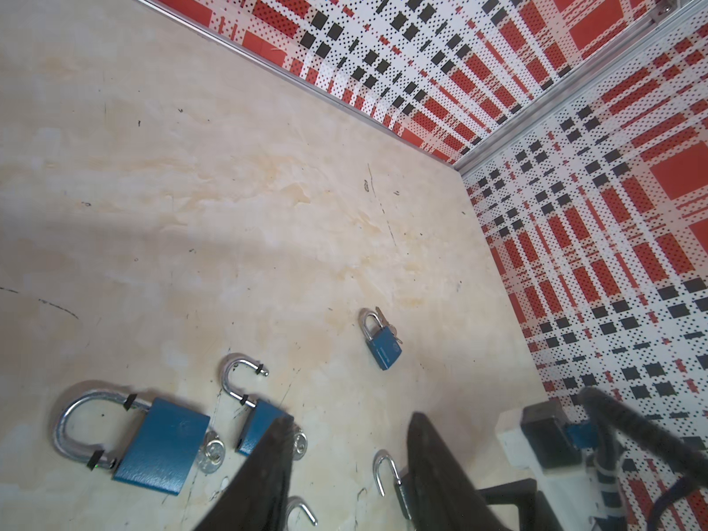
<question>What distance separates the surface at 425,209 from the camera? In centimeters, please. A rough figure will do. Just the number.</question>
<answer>57</answer>
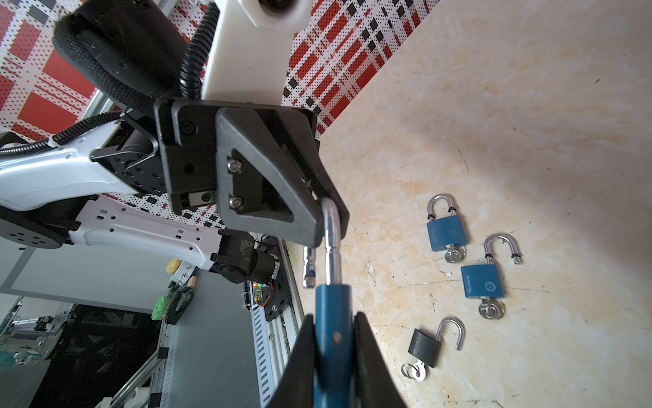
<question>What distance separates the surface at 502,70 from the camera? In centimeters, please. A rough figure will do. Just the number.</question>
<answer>39</answer>
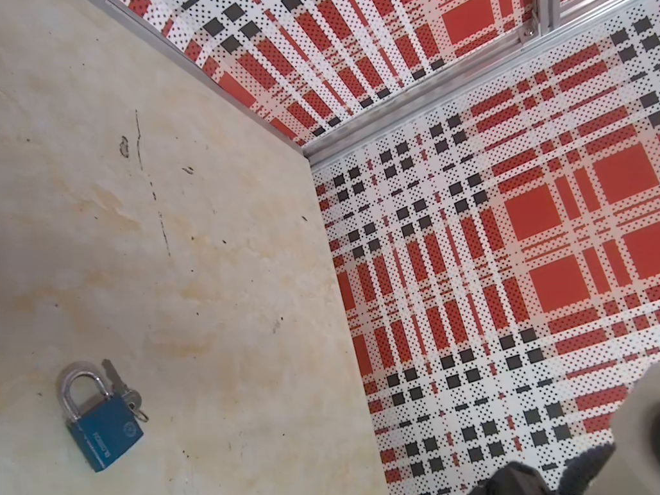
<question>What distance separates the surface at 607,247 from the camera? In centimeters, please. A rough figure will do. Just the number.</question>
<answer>60</answer>
